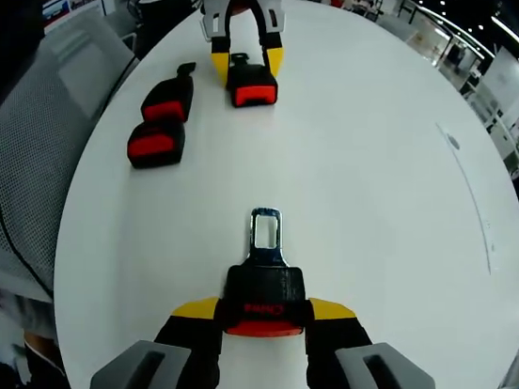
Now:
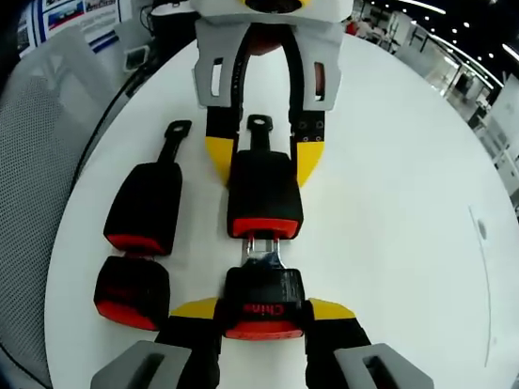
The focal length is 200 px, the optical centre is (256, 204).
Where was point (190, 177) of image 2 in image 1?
[198, 87]
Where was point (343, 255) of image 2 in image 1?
[310, 119]
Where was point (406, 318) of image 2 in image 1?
[378, 169]
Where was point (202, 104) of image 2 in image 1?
[208, 37]
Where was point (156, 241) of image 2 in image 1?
[179, 105]
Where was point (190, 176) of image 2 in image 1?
[198, 87]
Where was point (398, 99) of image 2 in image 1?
[366, 49]
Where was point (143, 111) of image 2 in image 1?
[155, 63]
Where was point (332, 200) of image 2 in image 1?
[299, 93]
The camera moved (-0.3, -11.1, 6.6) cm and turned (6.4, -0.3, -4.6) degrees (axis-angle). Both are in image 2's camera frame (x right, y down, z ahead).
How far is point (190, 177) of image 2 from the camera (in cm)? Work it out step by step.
In image 1: (198, 87)
Lens distortion: too large to triangulate
Depth by eye ≈ 17.9 cm
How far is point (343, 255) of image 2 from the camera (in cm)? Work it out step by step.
In image 1: (310, 119)
Lens distortion: too large to triangulate
Depth by eye ≈ 15.3 cm
